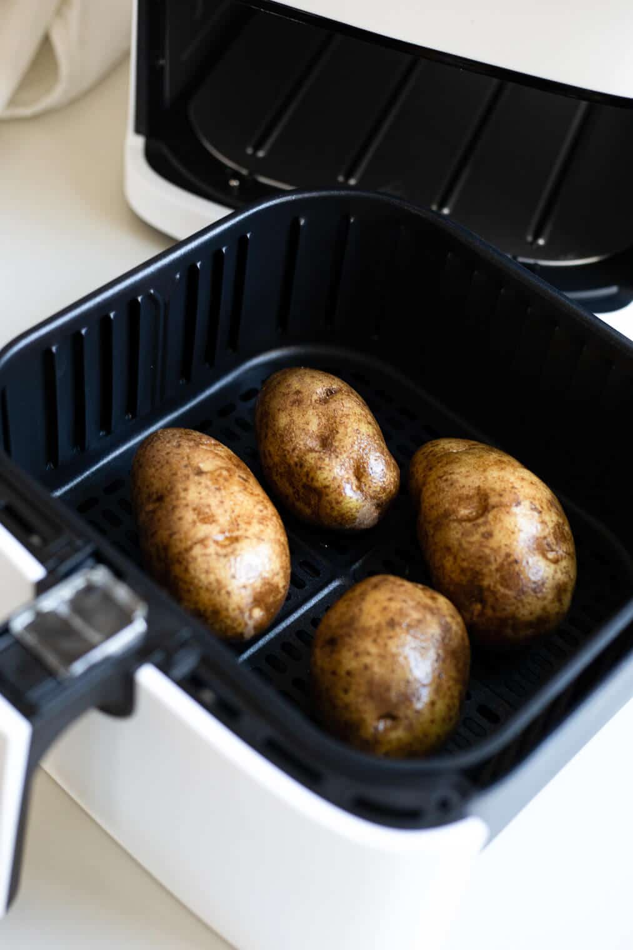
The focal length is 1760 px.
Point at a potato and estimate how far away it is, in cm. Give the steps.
Position in the image: (493, 540)
Endpoints: (440, 439), (541, 633)
Span in pixels = √((541 - 440)² + (633 - 439)²) = 219 px
Real span ≈ 9.8 cm
Depth = focal length · real span / span in pixels = 1760 · 9.8 / 219 = 78.8 cm
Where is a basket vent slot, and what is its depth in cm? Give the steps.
Position in the image: (190, 322)
Endpoints: (185, 382), (194, 264)
Span in pixels = √((194 - 185)² + (382 - 264)²) = 118 px
Real span ≈ 5.8 cm
Depth = focal length · real span / span in pixels = 1760 · 5.8 / 118 = 86.5 cm
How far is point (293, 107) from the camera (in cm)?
99.0
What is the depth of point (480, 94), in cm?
101.3
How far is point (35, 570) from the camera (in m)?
0.684
